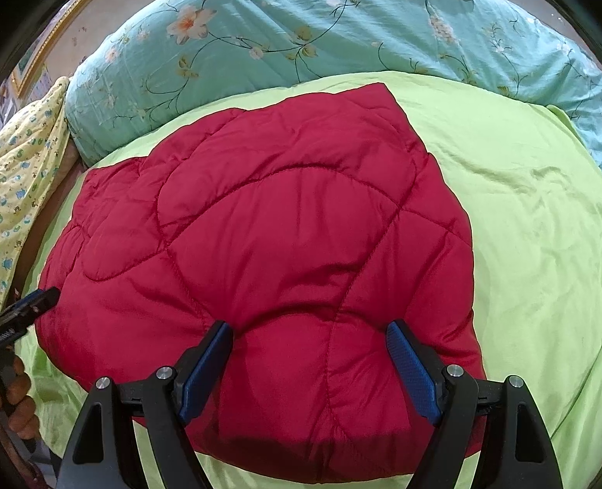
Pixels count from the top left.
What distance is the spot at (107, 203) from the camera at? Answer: Roughly 187 mm.
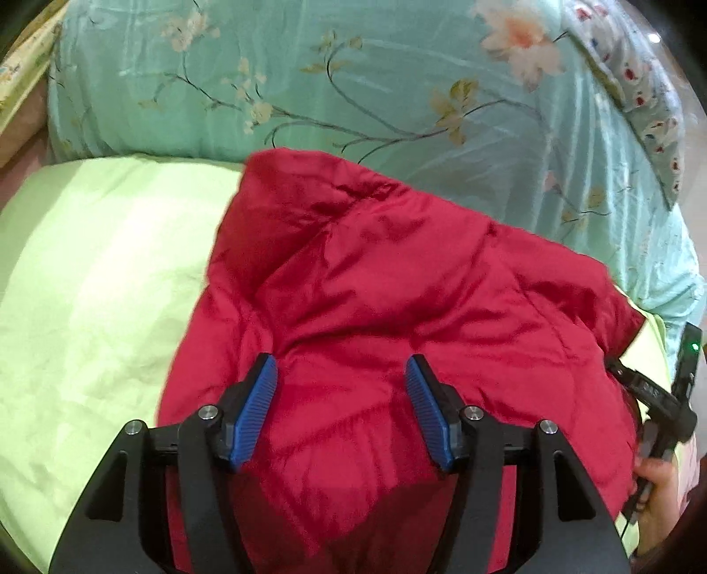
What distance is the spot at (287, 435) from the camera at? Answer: Roughly 96 mm.
